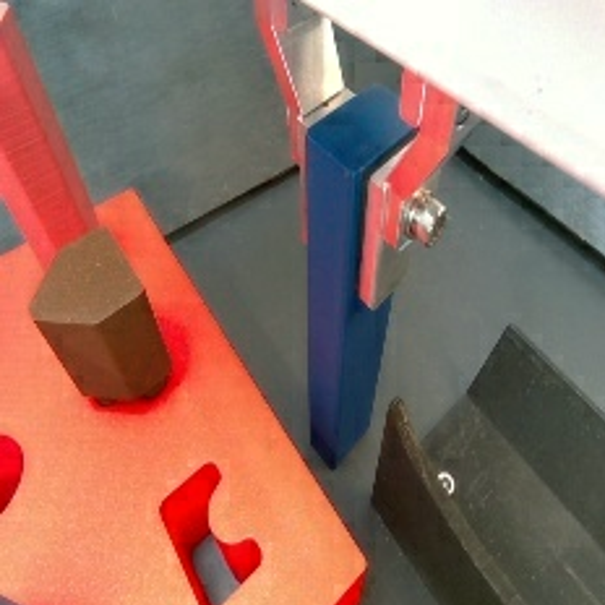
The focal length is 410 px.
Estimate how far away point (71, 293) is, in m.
0.156
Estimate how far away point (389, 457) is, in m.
0.180
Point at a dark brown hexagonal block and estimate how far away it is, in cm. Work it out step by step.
Location: (92, 306)
Opposite edges: (56, 352), (148, 297)
Size in the image = sqrt((148 - 56)^2 + (352 - 297)^2) = 107 px
Physical size: about 4.1 cm
Depth = focal length * physical size / size in the image = 410 * 4.1 / 107 = 15.7 cm
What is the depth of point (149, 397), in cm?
19.3
